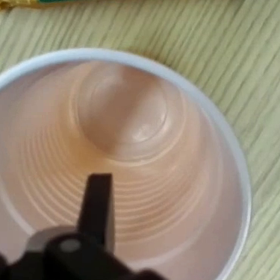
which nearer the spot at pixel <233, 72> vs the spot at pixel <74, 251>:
The spot at pixel <74, 251>.
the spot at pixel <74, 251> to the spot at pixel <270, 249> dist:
19.8 centimetres.
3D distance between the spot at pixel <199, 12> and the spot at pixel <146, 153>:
7.4 centimetres.
